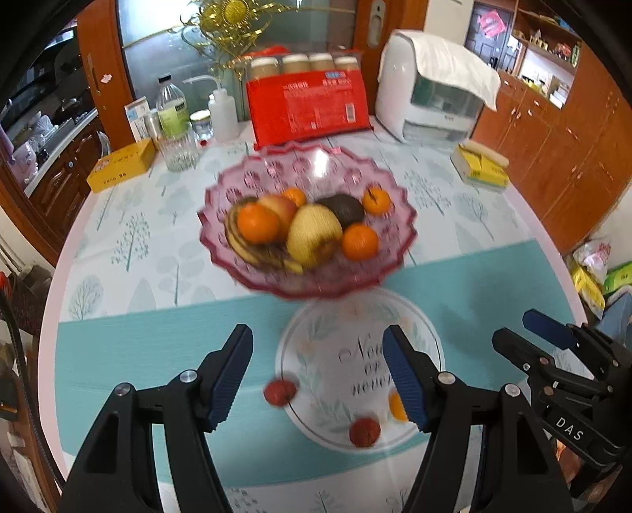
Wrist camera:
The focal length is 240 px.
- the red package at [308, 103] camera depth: 0.414 m
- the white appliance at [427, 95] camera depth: 0.398 m
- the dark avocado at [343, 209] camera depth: 0.305 m
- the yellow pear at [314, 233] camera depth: 0.263 m
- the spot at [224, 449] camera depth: 0.194 m
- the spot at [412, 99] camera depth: 0.406 m
